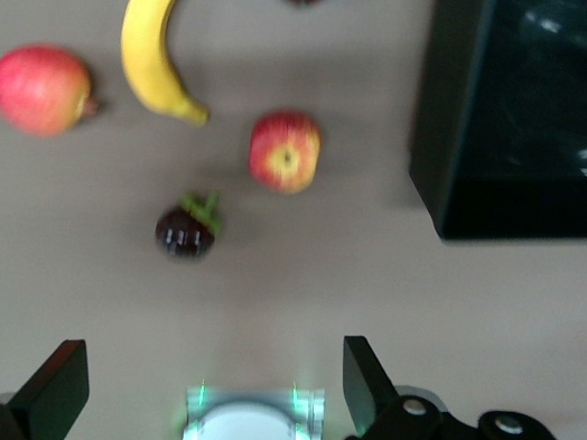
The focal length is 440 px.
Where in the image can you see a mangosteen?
column 184, row 230
